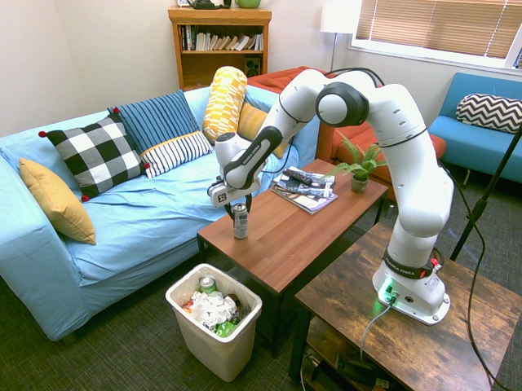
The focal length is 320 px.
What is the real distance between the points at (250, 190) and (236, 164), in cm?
26.0
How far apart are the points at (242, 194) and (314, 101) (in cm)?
49.3
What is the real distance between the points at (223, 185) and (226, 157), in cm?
12.6
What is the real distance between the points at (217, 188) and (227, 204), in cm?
8.5
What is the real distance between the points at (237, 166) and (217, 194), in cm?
21.4
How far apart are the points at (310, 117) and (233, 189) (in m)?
0.428
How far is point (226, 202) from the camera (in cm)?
118.4
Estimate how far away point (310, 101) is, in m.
0.821
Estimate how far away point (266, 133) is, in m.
0.885
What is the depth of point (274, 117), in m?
0.881
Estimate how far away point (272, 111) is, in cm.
89.1
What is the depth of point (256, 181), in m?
1.207
